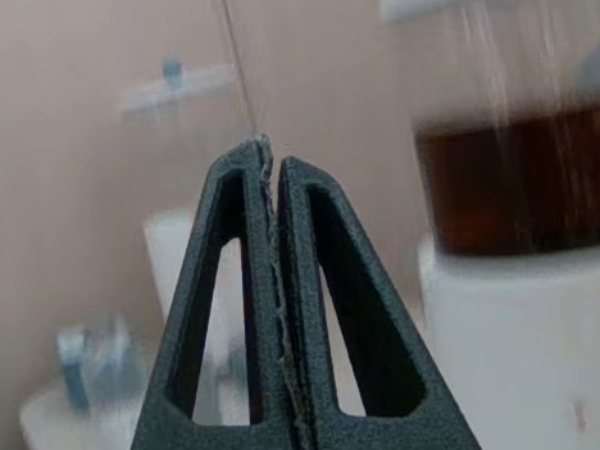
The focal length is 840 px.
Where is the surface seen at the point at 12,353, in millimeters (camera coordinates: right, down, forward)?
(-548, 244, 1538)

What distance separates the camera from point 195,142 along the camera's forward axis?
4.676 feet

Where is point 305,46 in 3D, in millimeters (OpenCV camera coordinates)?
(10, -380, 1769)

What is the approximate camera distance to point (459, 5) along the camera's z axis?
62.2cm

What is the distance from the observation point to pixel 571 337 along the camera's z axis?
592 mm

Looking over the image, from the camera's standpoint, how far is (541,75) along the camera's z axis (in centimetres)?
60.1

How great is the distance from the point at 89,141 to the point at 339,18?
0.604m

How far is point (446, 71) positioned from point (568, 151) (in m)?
0.110

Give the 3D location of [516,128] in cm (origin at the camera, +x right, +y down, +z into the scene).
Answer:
(14.9, -6.8, 60.4)

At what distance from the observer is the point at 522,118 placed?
1.973 feet

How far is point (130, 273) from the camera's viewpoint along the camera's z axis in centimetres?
163.4

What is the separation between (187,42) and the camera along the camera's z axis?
1.674 m

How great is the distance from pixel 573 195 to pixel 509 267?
0.220 feet

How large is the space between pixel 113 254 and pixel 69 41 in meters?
0.427

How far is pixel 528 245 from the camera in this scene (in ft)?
2.002

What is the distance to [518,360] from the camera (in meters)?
0.622
